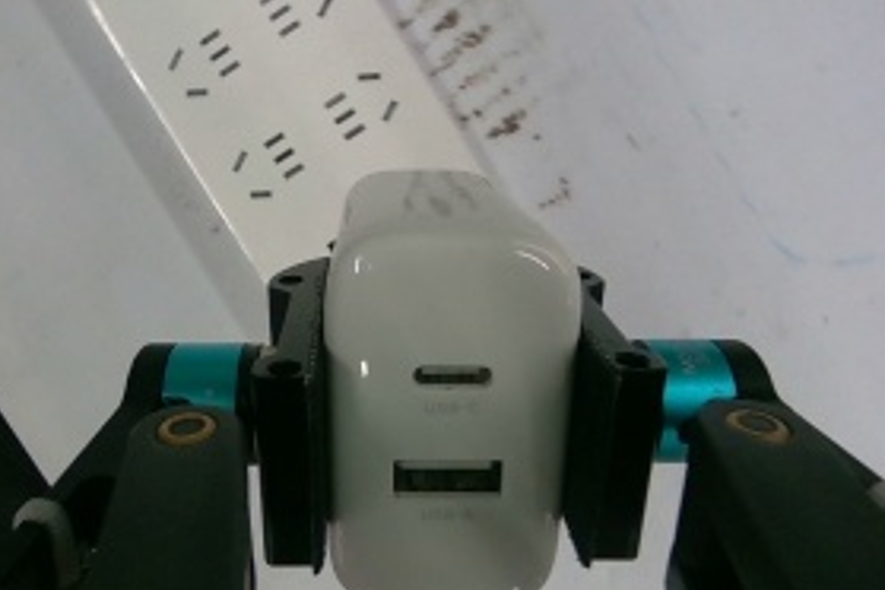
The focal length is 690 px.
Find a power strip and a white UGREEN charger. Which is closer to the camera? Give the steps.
Power strip: pixel (249, 45), depth ≈ 23.7 cm
White UGREEN charger: pixel (455, 290), depth ≈ 8.2 cm
Comparison: 8.2 < 23.7
Answer: white UGREEN charger
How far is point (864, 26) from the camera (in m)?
0.249
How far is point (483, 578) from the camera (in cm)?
9.2
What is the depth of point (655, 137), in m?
0.258
